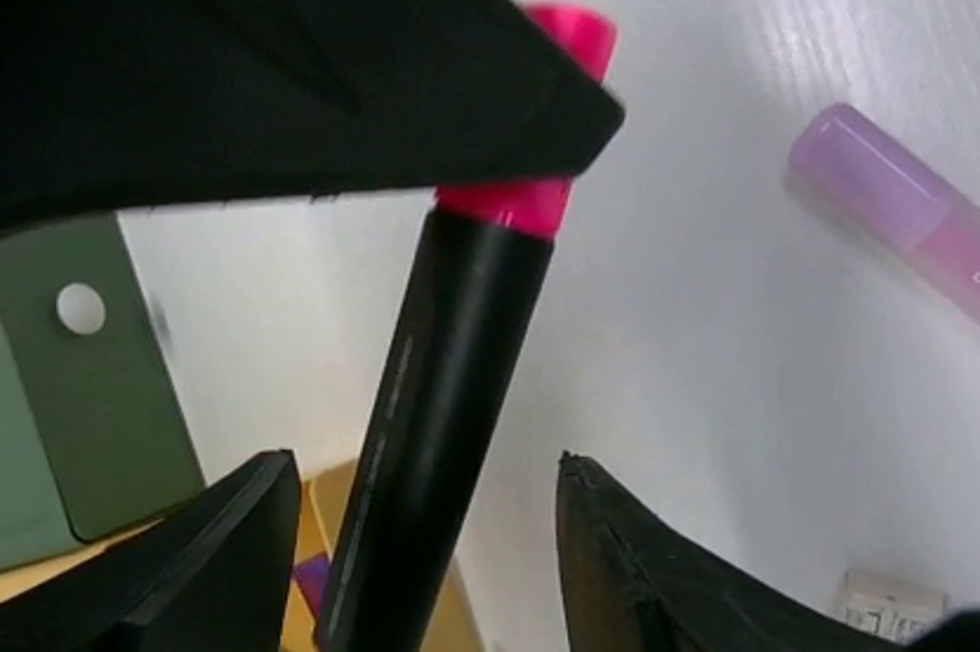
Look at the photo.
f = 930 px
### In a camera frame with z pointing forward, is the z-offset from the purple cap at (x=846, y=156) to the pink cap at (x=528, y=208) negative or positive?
negative

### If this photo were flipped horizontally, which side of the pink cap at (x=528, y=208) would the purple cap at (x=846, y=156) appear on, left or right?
left

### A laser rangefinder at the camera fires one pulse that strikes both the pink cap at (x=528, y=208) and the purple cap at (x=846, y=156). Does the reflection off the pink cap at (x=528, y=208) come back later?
no

